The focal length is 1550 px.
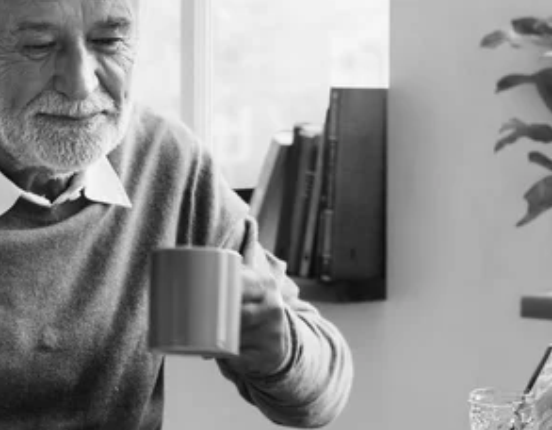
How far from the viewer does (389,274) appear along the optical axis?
3623mm

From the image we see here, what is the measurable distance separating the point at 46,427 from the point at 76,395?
0.05 metres

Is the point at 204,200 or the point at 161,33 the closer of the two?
the point at 204,200

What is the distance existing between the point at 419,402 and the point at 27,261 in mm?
1780

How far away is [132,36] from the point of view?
1933 millimetres

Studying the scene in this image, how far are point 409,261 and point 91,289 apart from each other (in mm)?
1679

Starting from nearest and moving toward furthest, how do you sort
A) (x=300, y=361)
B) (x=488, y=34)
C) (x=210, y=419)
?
(x=300, y=361)
(x=488, y=34)
(x=210, y=419)

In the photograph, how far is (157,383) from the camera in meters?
2.06

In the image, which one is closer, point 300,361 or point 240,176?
point 300,361

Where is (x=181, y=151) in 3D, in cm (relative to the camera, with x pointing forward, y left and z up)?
(215, 13, 9)

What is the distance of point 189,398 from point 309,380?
2309 millimetres

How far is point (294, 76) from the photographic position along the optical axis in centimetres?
406

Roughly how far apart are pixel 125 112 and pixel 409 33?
171 cm

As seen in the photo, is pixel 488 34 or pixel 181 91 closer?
pixel 488 34

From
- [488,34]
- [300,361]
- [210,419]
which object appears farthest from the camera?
[210,419]

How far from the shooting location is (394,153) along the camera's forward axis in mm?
3597

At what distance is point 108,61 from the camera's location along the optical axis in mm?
1916

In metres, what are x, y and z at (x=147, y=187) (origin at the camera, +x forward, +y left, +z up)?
(2.10, 0.17, 0.04)

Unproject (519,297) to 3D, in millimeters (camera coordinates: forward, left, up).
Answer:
(3328, -526, -177)

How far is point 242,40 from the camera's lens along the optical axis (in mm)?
4155

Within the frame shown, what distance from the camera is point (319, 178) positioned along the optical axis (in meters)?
3.64

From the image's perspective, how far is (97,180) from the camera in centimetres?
205

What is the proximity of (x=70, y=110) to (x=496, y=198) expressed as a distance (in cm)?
164
